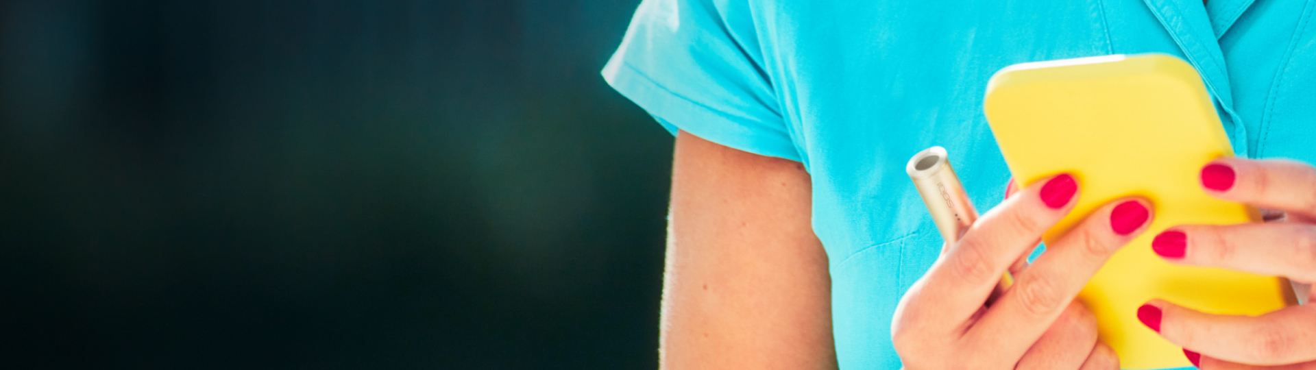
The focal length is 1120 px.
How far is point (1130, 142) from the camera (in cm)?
33.2
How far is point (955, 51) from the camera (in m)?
0.486
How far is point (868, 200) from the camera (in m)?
0.496
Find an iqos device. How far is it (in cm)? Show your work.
Location: (941, 192)
Endpoints: (922, 151), (958, 238)
Span in pixels = √((958 − 922)² + (238 − 151)²) = 94 px
True span ≈ 3.1 cm
Depth = focal length × true span ÷ span in pixels = 1120 × 3.1 ÷ 94 = 36.9 cm
